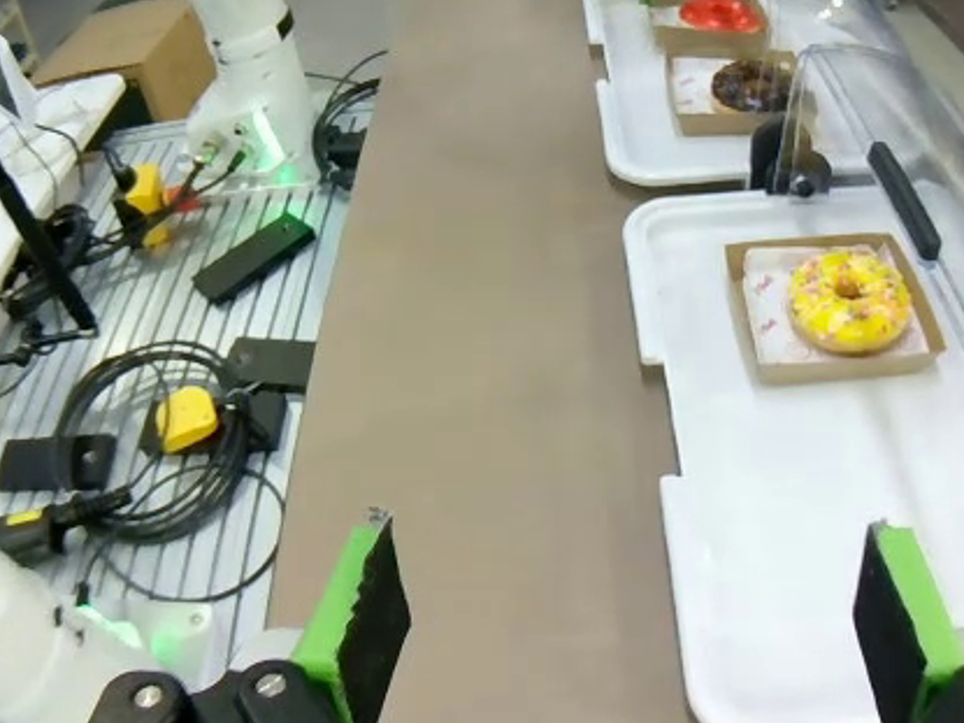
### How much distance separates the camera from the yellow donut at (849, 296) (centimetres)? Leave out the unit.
61.7

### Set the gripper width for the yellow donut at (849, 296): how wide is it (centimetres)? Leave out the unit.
9.1

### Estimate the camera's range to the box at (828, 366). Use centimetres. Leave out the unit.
58.1

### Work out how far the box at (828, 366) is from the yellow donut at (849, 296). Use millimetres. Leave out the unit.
67

